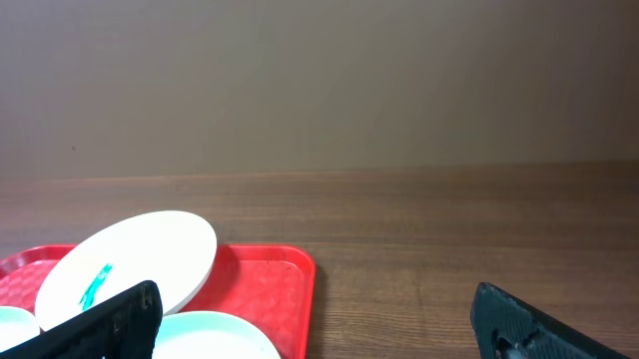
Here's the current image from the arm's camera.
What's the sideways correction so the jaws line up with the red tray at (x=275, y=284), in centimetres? left: 4.7
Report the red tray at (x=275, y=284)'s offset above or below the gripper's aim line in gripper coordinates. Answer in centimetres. down: 18.3
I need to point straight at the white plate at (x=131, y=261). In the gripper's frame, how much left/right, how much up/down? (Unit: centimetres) left: 22.9 and down: 18.6
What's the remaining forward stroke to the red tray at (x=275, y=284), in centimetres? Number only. 20.3
